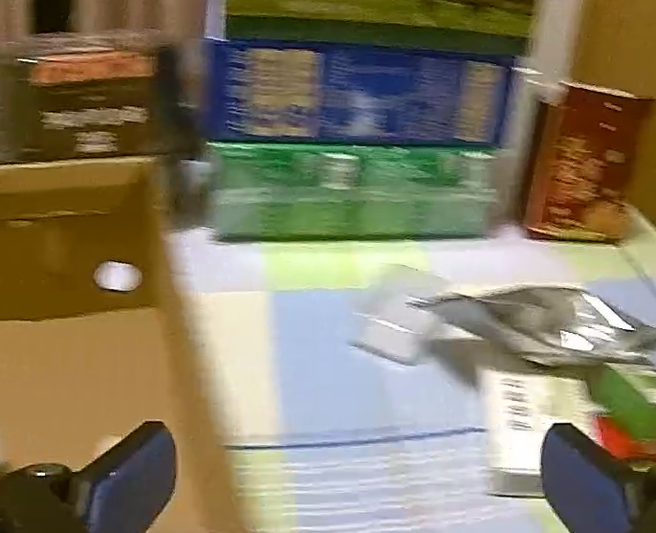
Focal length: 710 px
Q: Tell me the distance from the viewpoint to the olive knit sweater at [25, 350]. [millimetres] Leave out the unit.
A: No olive knit sweater in this image.
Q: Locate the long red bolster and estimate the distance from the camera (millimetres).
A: Not in this picture.
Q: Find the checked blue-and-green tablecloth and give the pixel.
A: [326, 379]
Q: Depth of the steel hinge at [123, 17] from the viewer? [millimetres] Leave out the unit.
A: Not visible.
